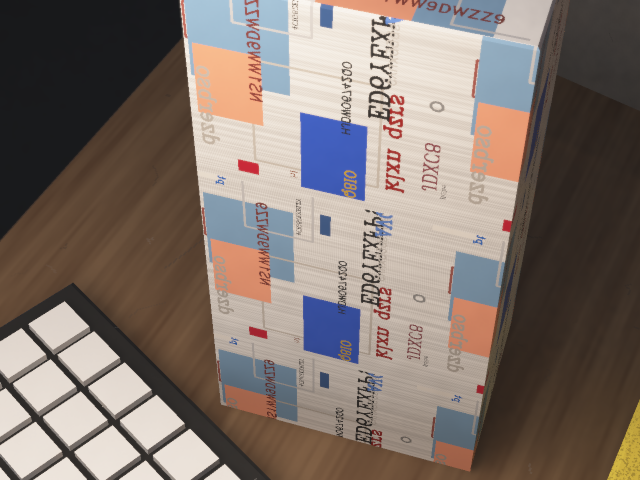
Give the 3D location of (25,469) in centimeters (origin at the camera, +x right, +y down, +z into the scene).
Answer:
(-9.9, 7.7, 42.5)

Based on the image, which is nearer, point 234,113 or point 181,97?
point 234,113

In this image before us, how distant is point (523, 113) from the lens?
12.52 inches

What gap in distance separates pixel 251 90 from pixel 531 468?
18.4 cm

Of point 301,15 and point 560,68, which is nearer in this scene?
point 301,15

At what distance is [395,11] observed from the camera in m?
0.312

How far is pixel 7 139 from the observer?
1.602m

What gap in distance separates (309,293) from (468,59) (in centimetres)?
11.4

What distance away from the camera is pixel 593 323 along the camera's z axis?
0.488 m

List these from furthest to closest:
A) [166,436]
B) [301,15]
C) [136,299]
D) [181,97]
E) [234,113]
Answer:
[181,97] → [136,299] → [166,436] → [234,113] → [301,15]

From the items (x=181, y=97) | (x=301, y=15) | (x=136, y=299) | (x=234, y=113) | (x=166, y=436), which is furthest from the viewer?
(x=181, y=97)

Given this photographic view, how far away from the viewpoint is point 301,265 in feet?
1.277

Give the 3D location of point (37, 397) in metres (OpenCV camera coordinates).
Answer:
(-0.099, 0.055, 0.445)

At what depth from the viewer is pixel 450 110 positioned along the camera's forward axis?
0.325 meters

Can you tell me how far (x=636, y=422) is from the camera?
41.6 centimetres

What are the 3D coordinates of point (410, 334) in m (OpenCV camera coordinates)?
(0.028, 0.030, 0.397)

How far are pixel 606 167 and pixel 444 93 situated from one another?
0.242 m

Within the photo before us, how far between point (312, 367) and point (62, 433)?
89 mm

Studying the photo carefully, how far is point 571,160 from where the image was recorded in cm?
54.8

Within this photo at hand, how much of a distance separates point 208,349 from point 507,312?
116 mm

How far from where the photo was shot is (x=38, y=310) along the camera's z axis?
47.5 centimetres

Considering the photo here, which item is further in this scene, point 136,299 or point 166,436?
point 136,299
